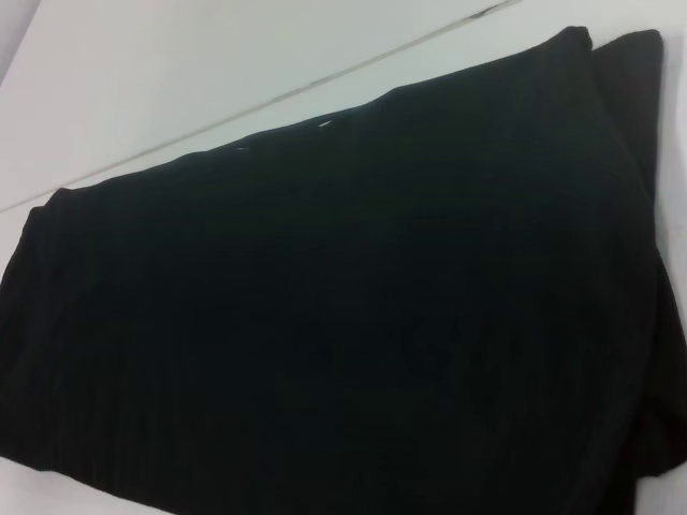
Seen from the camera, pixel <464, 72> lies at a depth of 32.8 centimetres.
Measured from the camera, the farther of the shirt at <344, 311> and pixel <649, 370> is the shirt at <344, 311>.
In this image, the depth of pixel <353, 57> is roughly 39.5 centimetres.
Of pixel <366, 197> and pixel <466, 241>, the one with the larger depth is pixel <366, 197>.
